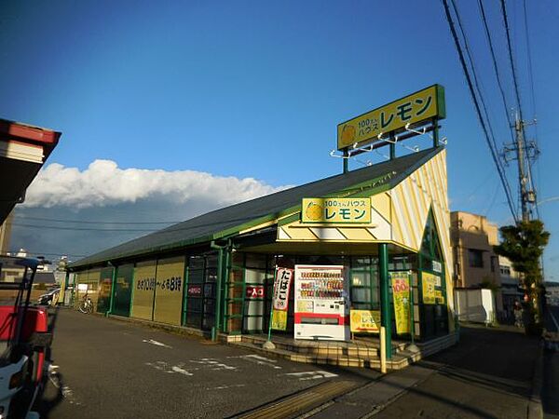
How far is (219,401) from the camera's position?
6.03 m

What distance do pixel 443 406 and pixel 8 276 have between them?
6.57 meters

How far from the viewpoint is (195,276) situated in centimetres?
1406

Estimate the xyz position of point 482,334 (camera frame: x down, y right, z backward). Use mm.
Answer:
(5843, 9449, -18750)

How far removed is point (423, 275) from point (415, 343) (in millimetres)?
2054

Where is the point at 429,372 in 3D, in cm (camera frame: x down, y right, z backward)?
(364, 333, -895)

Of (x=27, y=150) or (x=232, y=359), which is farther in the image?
(x=232, y=359)

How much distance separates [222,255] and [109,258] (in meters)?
11.1

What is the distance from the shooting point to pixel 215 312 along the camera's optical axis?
39.8ft

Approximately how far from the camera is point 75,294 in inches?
1077

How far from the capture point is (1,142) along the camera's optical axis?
13.1ft

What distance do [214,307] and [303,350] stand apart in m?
3.75

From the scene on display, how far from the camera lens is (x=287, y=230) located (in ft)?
35.1

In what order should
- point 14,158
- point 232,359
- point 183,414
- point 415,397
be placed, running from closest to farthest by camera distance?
point 14,158 < point 183,414 < point 415,397 < point 232,359

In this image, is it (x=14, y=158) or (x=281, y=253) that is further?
(x=281, y=253)

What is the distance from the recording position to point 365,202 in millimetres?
10234

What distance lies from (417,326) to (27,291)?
11.0m

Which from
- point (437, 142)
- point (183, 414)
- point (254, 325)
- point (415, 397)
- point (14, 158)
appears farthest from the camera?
point (437, 142)

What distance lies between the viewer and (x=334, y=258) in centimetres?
1354

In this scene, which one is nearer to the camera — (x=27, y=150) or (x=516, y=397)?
(x=27, y=150)

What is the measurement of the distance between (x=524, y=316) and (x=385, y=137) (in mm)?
11235

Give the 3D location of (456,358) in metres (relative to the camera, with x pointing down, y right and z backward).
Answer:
(4.15, 4.92, -11.15)

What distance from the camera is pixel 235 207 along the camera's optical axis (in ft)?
75.0
